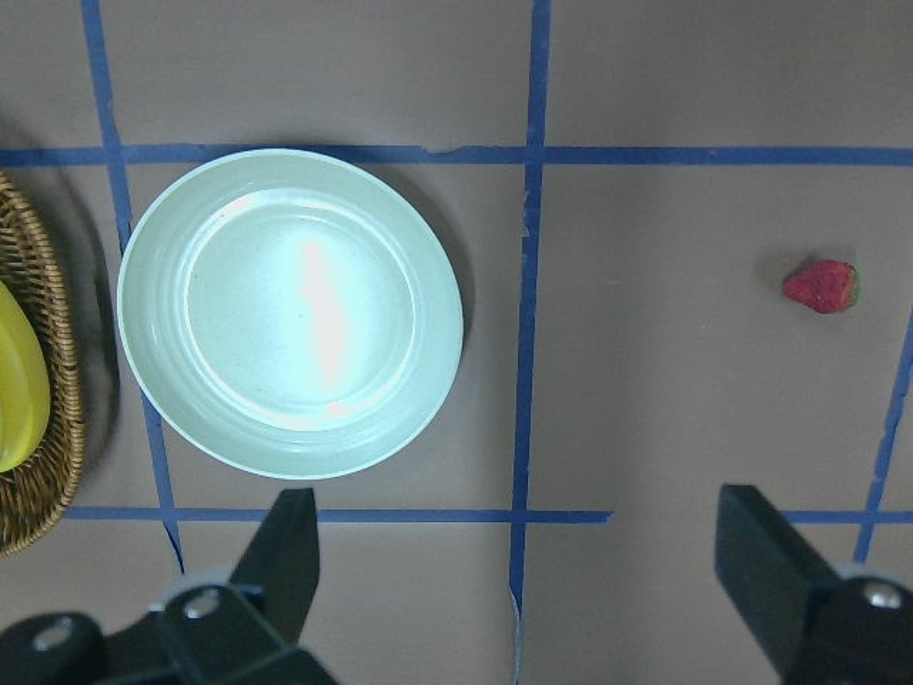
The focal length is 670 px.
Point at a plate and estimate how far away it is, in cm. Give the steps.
Position in the image: (290, 314)
Edges: (117, 314), (461, 314)
Size in the image = 461 - 117 = 344 px
Real size: about 19.6 cm
Depth = focal length * real size / size in the image = 670 * 19.6 / 344 = 38.2 cm
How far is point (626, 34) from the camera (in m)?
0.35
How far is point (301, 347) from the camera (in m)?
0.40
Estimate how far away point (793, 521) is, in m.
0.45
